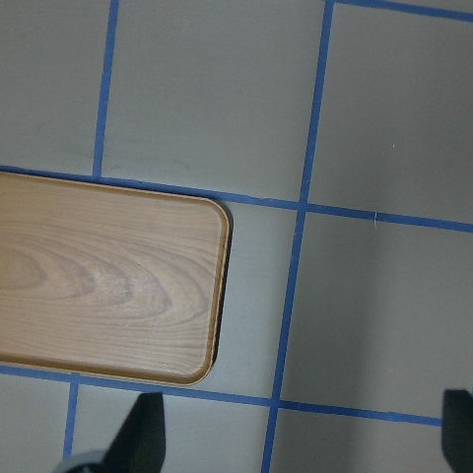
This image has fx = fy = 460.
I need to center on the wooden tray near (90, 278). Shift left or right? Going by the photo, left.
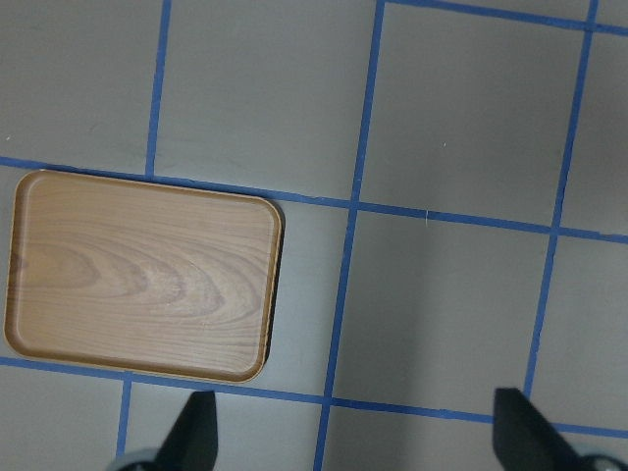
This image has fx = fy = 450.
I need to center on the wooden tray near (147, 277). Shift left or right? Going by the photo, left.
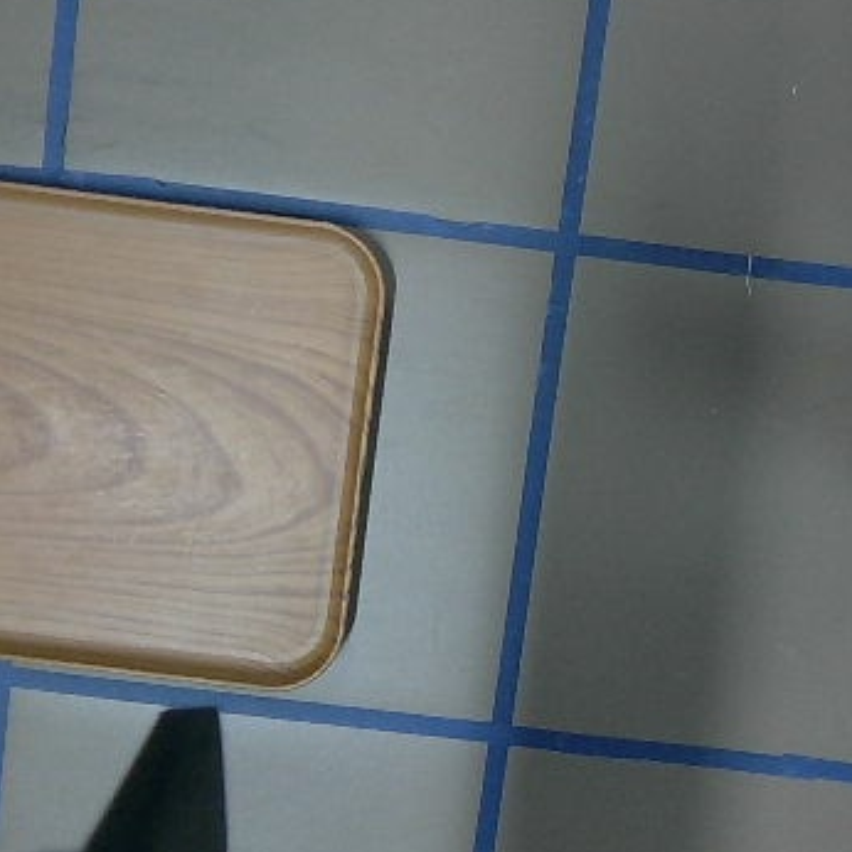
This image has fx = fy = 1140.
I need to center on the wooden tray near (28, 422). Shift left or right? Going by the photo, left.
